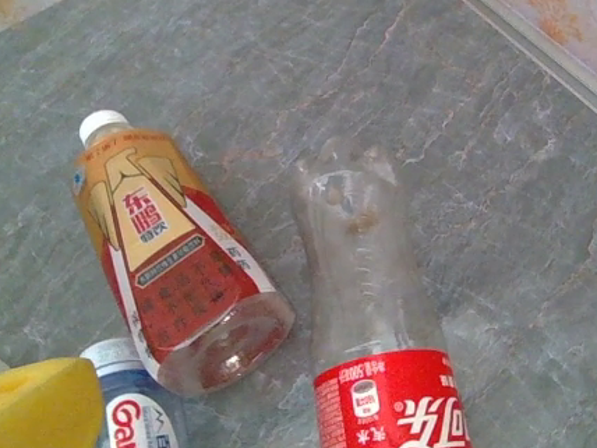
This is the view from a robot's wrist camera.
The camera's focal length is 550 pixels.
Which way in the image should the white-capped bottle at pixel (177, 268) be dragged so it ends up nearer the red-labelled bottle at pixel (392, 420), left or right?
right
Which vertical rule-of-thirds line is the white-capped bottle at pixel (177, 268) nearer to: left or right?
left
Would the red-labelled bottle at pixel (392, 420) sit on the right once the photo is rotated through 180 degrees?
no
